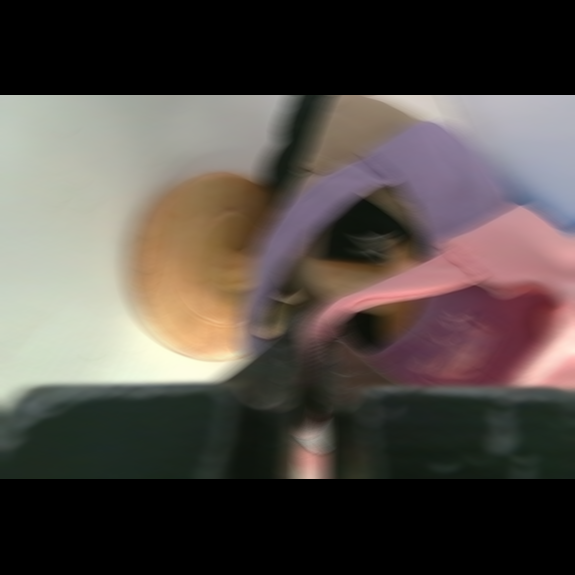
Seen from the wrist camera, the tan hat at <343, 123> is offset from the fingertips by 1.6 cm right.
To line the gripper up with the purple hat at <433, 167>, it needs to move 5.7 cm right.
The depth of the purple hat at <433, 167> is 18.0 cm.
